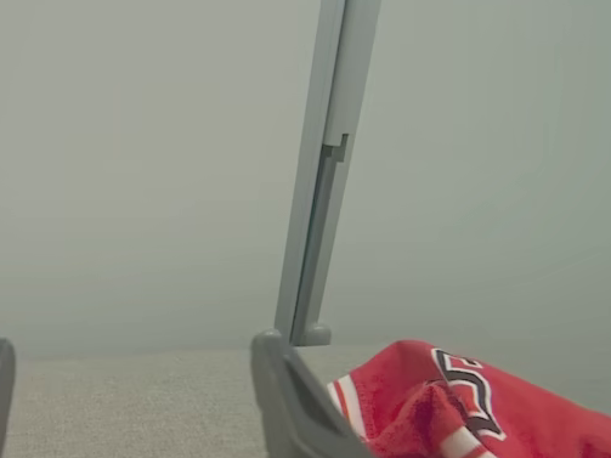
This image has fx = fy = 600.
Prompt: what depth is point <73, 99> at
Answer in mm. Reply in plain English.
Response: About 642 mm.

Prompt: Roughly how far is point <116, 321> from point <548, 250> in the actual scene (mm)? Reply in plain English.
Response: 648 mm

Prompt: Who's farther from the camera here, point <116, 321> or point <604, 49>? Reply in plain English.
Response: My answer is point <604, 49>.

